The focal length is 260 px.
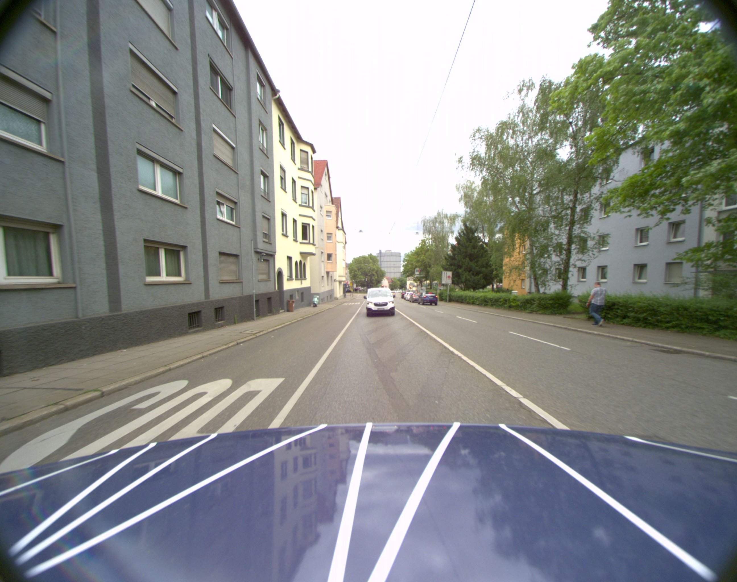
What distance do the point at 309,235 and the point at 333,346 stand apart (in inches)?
720

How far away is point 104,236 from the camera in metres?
6.29

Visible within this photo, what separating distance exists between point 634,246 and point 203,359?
27977 millimetres

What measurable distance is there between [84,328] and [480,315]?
58.6ft

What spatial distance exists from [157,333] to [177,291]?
1.53 meters

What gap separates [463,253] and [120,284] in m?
32.1

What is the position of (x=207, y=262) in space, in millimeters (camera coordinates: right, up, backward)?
(-6439, 1264, -10294)

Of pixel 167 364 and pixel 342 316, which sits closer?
pixel 167 364

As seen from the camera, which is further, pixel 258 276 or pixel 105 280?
pixel 258 276

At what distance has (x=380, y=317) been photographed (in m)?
15.6

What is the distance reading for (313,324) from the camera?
552 inches

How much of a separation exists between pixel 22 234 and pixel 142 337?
10.8 feet

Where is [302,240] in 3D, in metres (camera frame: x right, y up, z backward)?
(-6.13, 4.88, -23.59)

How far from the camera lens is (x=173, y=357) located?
6649mm

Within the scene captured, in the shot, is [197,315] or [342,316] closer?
[197,315]

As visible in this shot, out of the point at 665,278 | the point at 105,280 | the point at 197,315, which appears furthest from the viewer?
the point at 665,278

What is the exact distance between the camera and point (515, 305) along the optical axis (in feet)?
62.2

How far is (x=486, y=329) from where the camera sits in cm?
1086

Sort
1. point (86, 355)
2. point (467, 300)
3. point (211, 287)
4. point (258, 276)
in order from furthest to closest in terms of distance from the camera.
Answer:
point (467, 300)
point (258, 276)
point (211, 287)
point (86, 355)

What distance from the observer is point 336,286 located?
4927 cm

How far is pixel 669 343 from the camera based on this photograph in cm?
790

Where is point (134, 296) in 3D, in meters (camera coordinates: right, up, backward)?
(-6.43, -0.07, -7.08)

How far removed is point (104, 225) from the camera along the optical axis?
633 cm
